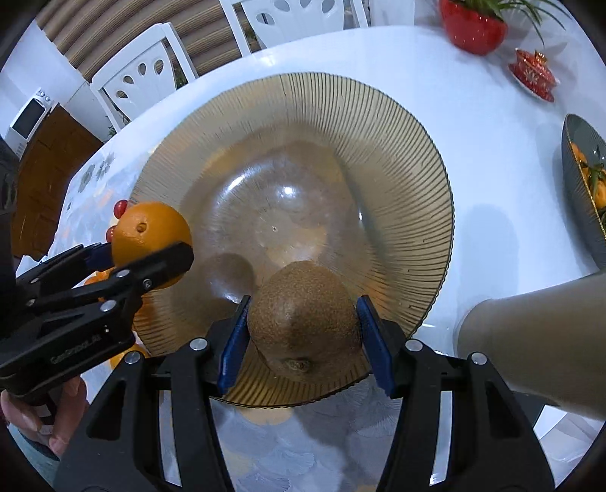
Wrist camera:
(1) From the camera's point of view, is point x=248, y=196 more than 0.4 m away? Return a boolean.
Solution: False
(2) In this picture, how far from the camera is point x=450, y=313, in meters?
Solution: It's roughly 0.166 m from the lens.
(3) Is it point x=450, y=359 or point x=238, y=254 that's closer to the camera?
Solution: I'd say point x=450, y=359.
(4) What's the extra depth of point x=201, y=71 beyond point x=289, y=360, in meters?
Solution: That's about 1.161 m.
